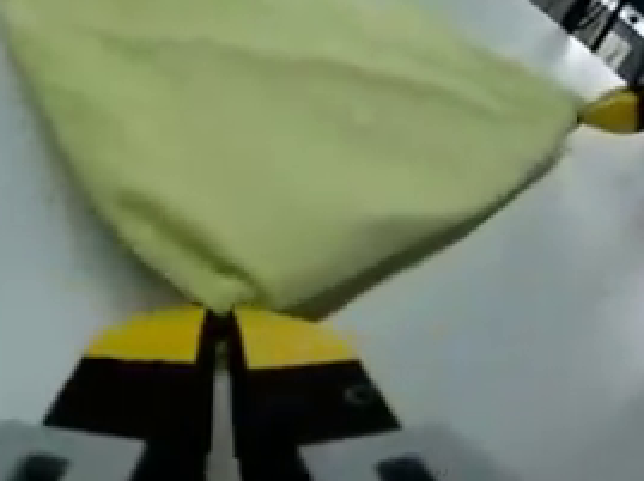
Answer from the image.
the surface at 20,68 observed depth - 16.9 cm
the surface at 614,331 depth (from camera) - 23.9 cm
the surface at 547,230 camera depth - 26.7 cm
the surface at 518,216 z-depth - 26.2 cm
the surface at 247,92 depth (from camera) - 20.6 cm
